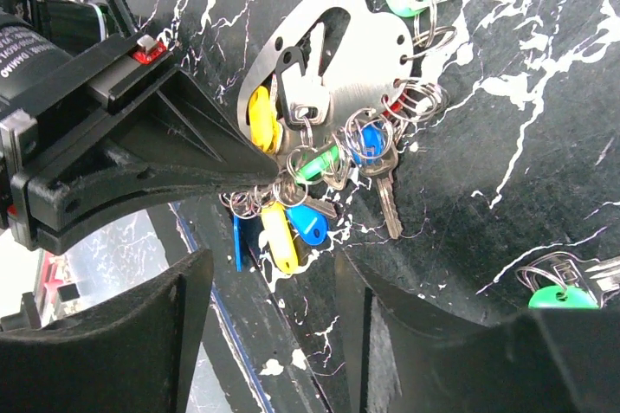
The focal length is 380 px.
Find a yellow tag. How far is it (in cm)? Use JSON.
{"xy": [271, 214], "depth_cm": 24.6}
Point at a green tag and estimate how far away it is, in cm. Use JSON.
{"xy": [549, 296], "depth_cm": 14.2}
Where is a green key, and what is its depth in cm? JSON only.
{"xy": [327, 158], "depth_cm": 20.8}
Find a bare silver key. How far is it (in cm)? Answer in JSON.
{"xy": [378, 171], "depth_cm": 18.3}
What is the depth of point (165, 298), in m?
0.094
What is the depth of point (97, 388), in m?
0.061
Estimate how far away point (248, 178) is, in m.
0.204
